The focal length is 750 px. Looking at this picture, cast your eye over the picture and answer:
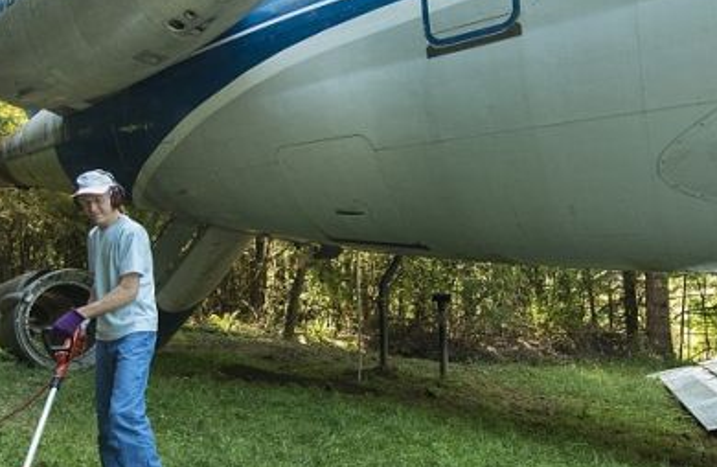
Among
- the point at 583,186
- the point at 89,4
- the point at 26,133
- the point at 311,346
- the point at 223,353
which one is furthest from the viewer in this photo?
the point at 311,346

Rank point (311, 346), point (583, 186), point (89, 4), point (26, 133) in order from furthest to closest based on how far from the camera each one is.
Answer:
1. point (311, 346)
2. point (26, 133)
3. point (89, 4)
4. point (583, 186)

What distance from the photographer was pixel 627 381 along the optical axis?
923cm

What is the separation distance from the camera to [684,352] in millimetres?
23186

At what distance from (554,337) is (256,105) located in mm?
9619

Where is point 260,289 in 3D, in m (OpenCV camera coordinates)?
(-2.16, 1.22, 16.28)

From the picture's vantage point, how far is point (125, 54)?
5122mm

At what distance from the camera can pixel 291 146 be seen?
5139 millimetres

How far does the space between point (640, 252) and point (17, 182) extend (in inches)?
280

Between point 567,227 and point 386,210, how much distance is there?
126 centimetres

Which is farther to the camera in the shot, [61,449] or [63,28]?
[63,28]

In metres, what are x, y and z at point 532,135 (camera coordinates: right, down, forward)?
(0.93, -0.53, 4.05)

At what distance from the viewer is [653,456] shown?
515 centimetres

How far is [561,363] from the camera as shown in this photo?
11.5 meters

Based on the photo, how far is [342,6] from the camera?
15.5 feet

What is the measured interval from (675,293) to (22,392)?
21175 mm

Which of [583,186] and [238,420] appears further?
[238,420]

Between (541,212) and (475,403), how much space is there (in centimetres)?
326

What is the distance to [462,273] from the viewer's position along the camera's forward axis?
1294 cm

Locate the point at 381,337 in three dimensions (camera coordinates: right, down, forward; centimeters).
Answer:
(26, 119, 860)

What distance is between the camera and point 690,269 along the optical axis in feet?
13.8

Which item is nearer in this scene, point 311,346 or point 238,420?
point 238,420

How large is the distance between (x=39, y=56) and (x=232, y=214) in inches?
73.9
